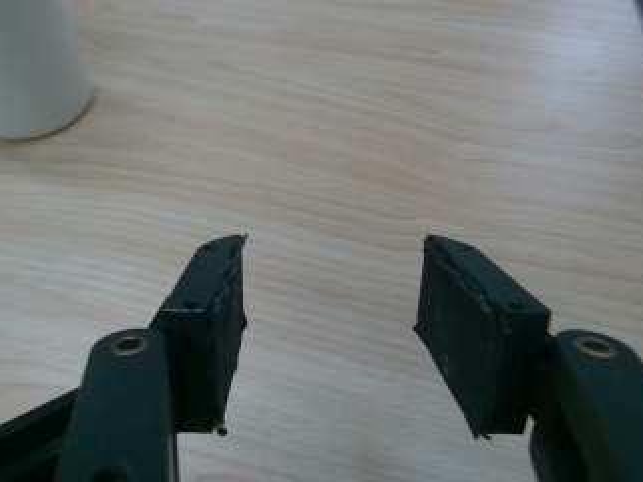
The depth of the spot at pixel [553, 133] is 0.242 m.
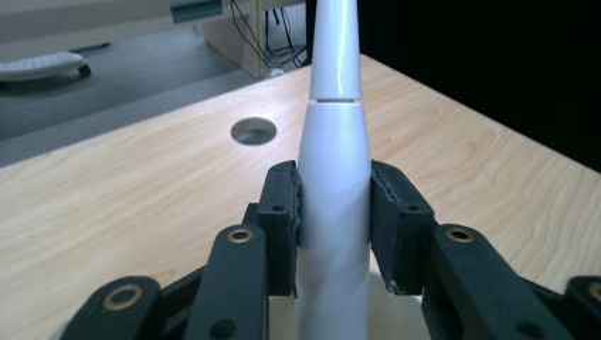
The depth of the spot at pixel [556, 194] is 0.288 m.
